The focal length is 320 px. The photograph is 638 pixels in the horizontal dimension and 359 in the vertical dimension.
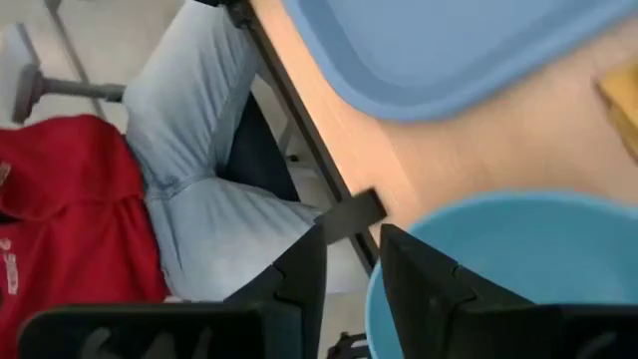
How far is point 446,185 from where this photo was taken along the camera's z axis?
0.696 ft

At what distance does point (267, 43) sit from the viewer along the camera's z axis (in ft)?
0.833

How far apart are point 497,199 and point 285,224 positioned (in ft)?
1.434

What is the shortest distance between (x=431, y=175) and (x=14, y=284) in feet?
1.824

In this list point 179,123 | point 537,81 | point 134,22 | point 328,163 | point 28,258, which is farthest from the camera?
point 134,22

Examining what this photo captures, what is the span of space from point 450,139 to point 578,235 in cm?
8.7

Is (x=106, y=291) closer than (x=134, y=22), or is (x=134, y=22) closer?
(x=106, y=291)

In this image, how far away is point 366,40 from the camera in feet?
0.703

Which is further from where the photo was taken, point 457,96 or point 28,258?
point 28,258

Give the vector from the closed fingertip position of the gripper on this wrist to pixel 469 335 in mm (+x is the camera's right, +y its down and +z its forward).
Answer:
(14, 7, -56)

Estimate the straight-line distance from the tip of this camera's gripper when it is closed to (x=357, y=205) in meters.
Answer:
0.133

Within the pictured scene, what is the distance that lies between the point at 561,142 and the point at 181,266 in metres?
0.638

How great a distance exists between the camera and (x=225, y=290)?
0.607 m

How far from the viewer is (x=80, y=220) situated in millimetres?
495

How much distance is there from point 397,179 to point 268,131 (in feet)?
1.745

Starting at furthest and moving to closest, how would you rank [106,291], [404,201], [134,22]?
[134,22], [106,291], [404,201]

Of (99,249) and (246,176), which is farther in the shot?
(246,176)

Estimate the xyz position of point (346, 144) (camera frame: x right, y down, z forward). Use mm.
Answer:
(20, -28, 242)

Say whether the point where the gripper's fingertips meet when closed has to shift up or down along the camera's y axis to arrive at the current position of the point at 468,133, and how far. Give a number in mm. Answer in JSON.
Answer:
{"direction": "up", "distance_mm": 48}

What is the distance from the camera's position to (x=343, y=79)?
20.5 cm

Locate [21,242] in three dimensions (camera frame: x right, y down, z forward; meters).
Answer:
(-0.417, 0.086, 0.445)

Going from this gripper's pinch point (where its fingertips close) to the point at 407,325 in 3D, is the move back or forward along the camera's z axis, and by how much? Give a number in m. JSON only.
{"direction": "back", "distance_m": 0.028}

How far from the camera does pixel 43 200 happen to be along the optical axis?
1.545 feet

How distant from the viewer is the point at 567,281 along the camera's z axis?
7.47 inches

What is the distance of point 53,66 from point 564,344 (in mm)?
2765

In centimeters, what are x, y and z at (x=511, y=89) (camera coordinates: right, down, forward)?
(10.9, -5.2, 18.2)

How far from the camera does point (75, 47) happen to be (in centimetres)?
187.2
